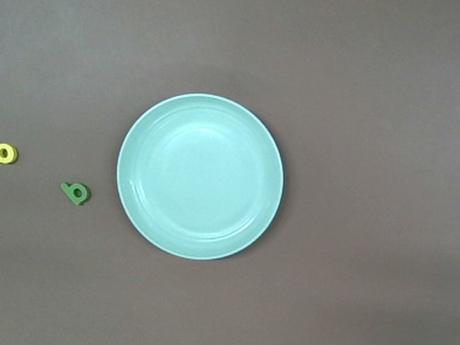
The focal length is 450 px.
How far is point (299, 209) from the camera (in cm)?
57.5
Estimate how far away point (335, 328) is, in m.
0.603
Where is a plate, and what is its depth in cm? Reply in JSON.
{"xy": [198, 166], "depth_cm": 55.9}
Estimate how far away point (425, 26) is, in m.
0.537
